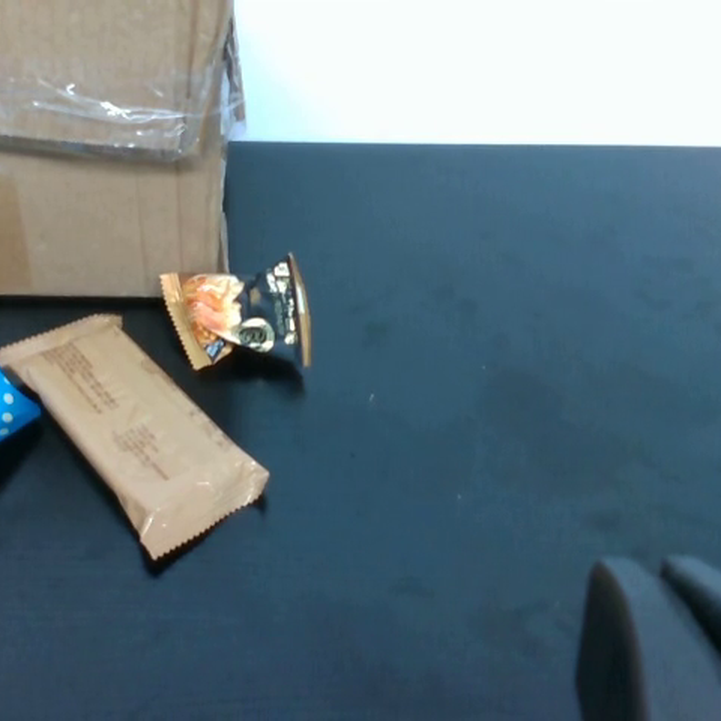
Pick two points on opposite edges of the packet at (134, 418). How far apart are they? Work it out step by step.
Real size: about 5.5 cm
Edge pixels: (86, 456), (176, 386)
Size in the image = sqrt((176 - 86)^2 + (456 - 386)^2) = 114 px
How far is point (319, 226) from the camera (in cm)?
57.1
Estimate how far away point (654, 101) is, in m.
0.666
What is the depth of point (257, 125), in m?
0.655
